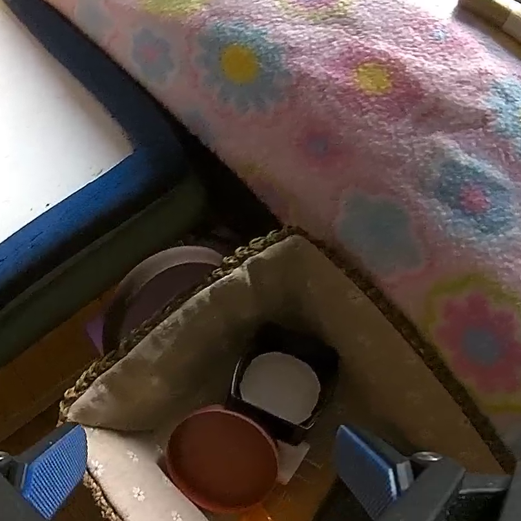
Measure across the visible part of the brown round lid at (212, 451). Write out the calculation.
Real size ≈ 7.6 cm
Edges: (181, 421), (263, 500)
Size in the image = √((263 - 181)² + (500 - 421)²) = 114 px
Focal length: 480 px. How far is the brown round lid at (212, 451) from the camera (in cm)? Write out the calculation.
Distance from the camera = focal length · real size / size in the image = 480 · 7.6 / 114 = 32.0 cm
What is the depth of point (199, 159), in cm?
34.3
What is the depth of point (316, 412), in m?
0.306
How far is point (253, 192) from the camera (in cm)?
31.1
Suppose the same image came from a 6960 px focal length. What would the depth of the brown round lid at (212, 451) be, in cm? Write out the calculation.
Distance from the camera = focal length · real size / size in the image = 6960 · 7.6 / 114 = 464.0 cm
